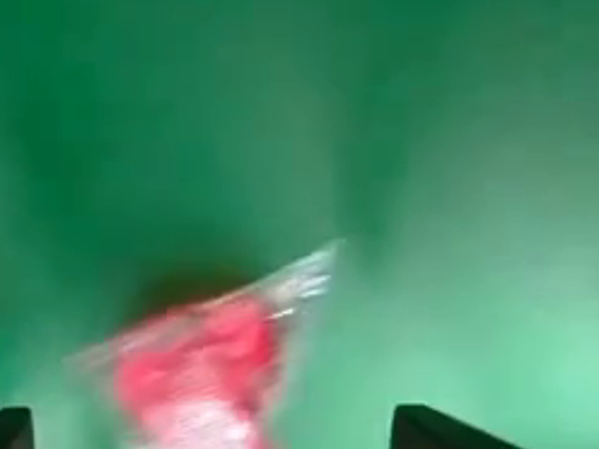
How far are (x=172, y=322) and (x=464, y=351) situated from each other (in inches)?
1.80

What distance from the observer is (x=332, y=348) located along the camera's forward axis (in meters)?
0.12

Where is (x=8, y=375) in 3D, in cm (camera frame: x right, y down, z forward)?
(-4.9, 2.5, 12.5)

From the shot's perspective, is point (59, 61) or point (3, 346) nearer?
point (59, 61)

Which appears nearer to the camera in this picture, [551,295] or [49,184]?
[49,184]

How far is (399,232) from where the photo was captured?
0.359 ft

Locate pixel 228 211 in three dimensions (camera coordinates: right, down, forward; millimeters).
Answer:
(-10, -2, 104)

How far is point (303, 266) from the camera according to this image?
0.11 metres

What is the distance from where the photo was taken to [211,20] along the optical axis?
86mm

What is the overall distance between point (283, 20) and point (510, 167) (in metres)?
0.04

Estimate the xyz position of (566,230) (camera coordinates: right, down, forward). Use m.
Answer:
(0.034, 0.001, 0.112)

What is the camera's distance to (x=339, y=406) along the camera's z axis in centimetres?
13.6

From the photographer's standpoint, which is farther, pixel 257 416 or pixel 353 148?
pixel 257 416

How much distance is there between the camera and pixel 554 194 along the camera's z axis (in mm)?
107

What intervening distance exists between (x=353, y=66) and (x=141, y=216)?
0.03 meters

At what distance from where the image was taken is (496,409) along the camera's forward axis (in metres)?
0.14

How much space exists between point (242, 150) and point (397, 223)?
0.02 metres

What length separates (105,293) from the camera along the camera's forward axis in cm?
11.3

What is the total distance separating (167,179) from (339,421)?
0.06 m

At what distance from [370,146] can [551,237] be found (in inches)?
1.18

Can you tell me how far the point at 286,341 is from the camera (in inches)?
4.81
